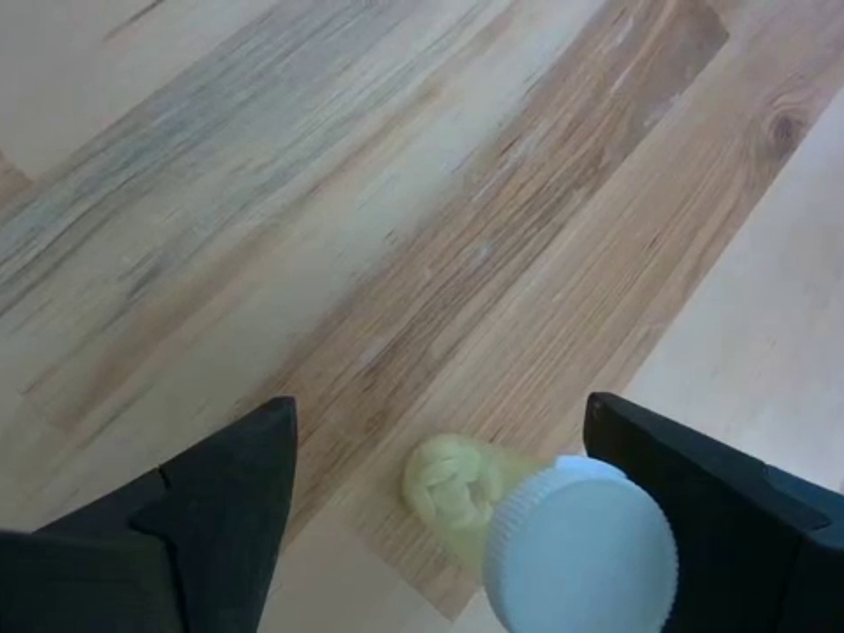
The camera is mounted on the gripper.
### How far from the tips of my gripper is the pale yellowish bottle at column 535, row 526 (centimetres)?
Roughly 4.6 centimeters

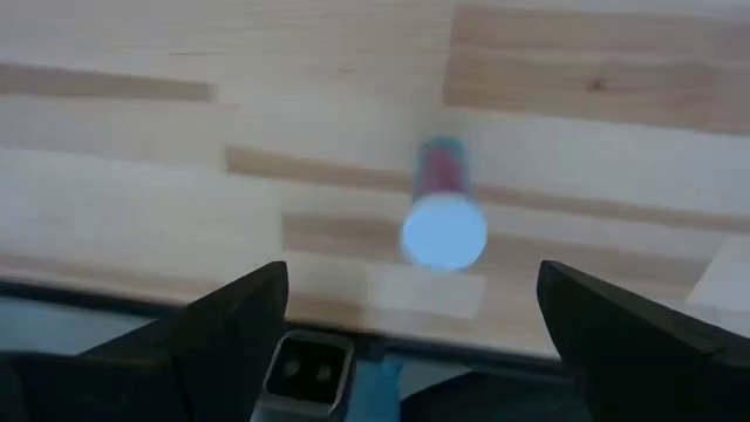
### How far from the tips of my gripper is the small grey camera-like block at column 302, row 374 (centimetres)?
Roughly 12.5 centimeters

